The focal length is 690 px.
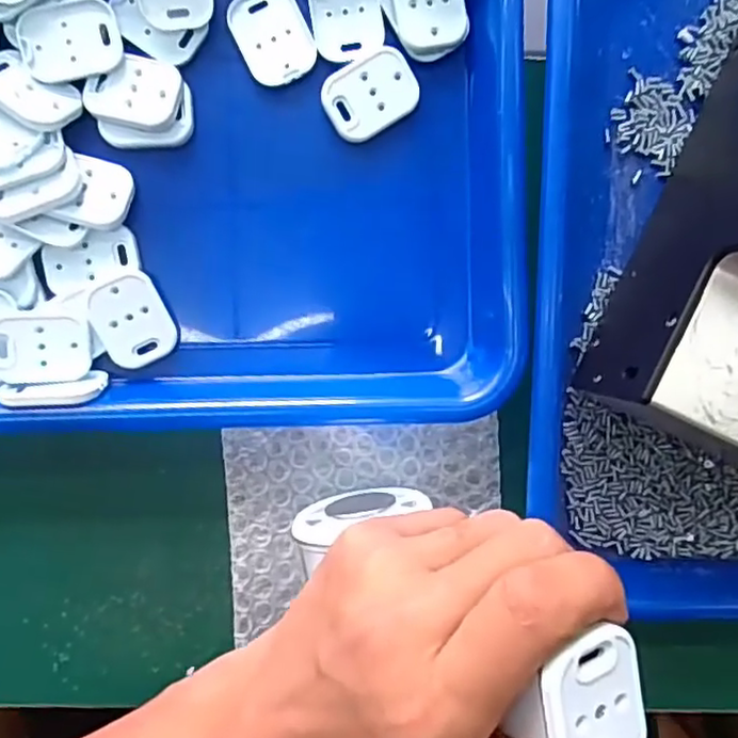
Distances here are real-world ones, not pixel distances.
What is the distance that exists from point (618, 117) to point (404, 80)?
0.096 metres

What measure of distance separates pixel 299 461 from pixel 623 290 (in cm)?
16.0

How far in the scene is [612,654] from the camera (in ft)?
0.589

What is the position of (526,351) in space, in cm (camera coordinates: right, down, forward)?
(6.6, -0.7, 28.9)

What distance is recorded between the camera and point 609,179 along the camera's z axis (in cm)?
30.8

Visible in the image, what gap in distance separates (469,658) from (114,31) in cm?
27.3

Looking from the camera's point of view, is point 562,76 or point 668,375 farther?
point 562,76

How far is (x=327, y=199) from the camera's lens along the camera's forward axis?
30.4 cm

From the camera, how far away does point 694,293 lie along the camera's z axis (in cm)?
23.2

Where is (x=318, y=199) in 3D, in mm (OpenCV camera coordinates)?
(-22, -74, 304)

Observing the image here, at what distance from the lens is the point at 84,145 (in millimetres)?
292

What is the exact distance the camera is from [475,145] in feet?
0.988

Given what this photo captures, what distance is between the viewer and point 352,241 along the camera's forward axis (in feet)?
1.010

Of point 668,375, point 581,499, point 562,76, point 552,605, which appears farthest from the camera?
point 581,499

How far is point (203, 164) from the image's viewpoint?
30.2 centimetres

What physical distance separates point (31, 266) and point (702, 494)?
1.022ft

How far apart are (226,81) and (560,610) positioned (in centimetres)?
24.7

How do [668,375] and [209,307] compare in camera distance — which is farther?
[209,307]

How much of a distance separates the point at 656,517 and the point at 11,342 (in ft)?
0.953

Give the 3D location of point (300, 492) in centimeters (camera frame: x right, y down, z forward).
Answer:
(-3.1, 5.6, 31.3)

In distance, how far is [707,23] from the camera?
0.303 meters

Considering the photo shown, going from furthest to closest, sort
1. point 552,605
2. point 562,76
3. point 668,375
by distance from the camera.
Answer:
point 562,76, point 668,375, point 552,605

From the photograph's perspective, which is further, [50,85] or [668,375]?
[50,85]
